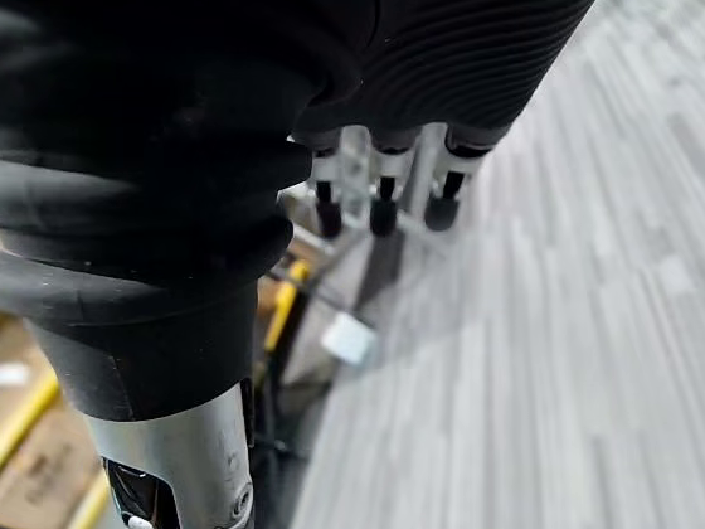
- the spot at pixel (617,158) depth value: 93.9 cm
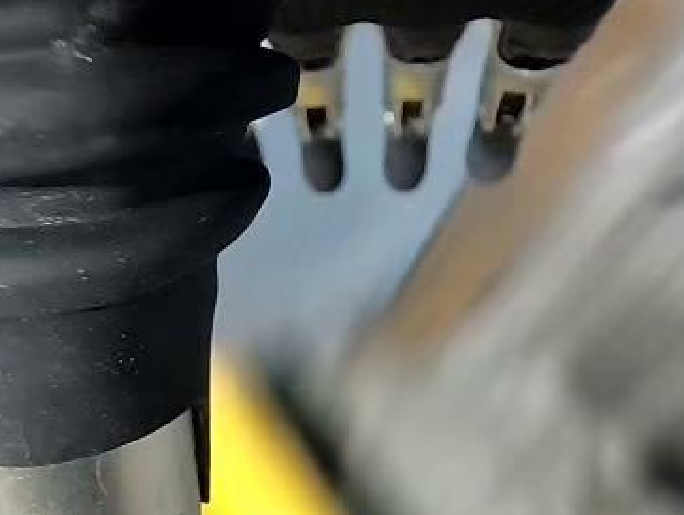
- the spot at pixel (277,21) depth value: 7.7 cm
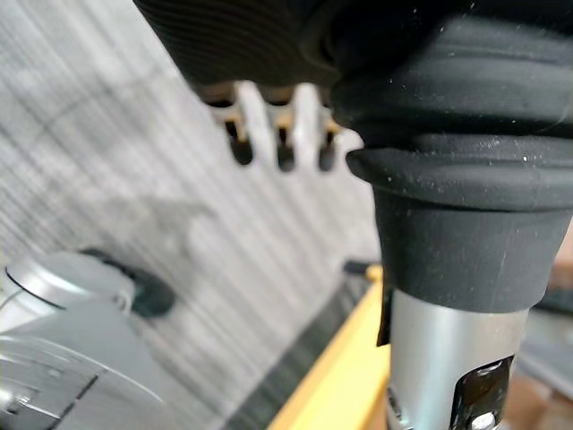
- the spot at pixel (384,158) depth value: 6.1 cm
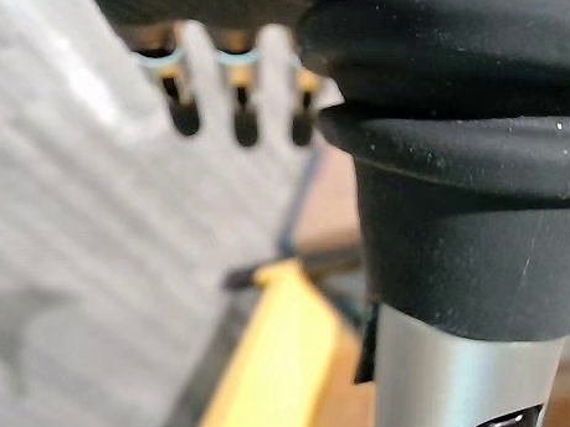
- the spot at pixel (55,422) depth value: 48.0 cm
